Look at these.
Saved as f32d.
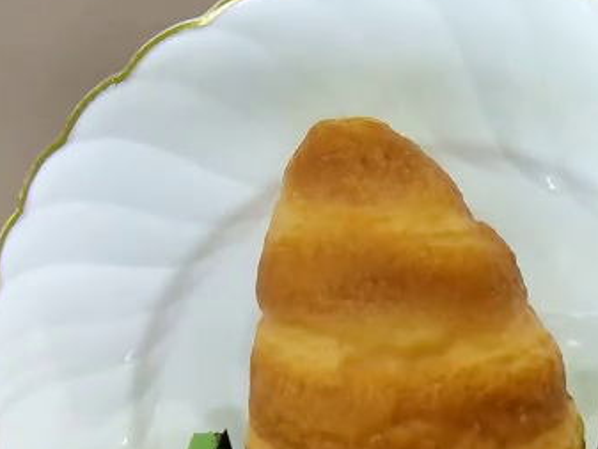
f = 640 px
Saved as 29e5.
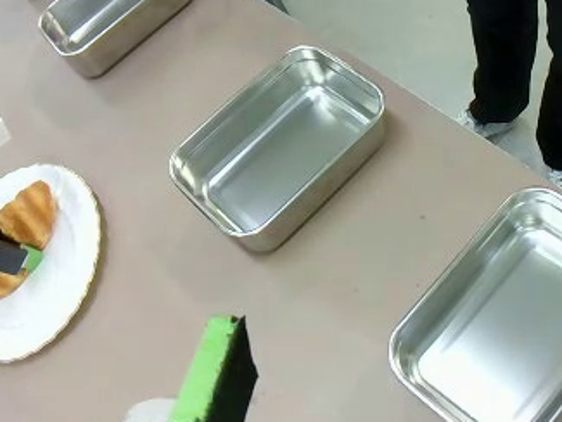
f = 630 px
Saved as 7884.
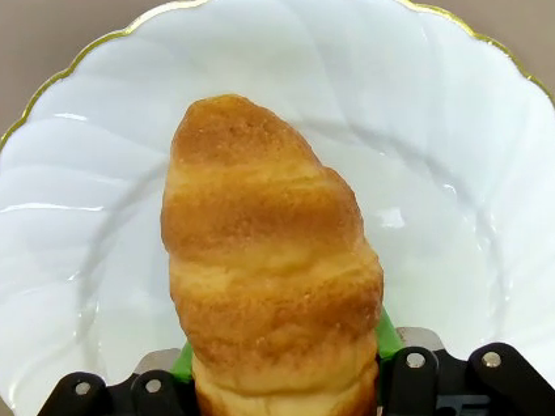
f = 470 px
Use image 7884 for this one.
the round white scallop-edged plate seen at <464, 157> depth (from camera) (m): 0.133
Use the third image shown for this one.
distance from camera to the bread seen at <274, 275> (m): 0.103
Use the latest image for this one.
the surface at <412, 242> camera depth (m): 0.144
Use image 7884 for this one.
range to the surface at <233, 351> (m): 0.102
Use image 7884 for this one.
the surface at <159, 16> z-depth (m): 0.115
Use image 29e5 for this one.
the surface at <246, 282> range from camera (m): 0.550
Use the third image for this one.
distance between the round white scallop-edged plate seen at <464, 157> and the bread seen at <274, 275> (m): 0.070
